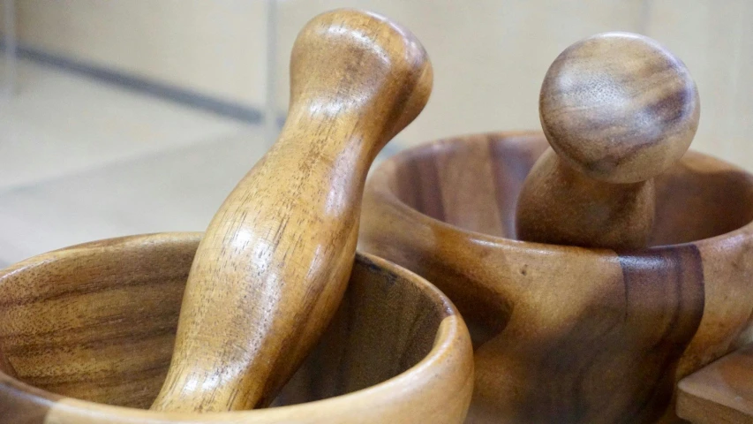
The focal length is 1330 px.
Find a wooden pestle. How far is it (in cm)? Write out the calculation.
Location: (293, 218)
Edges: (201, 409), (388, 20)
Apparent span = √((388 − 201)² + (409 − 20)²) = 432 px
Actual span ≈ 12.5 cm
Distance = focal length × actual span / apparent span = 1330 × 12.5 / 432 = 38.5 cm
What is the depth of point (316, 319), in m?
0.38
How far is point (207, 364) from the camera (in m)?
0.37
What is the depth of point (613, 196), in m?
0.43
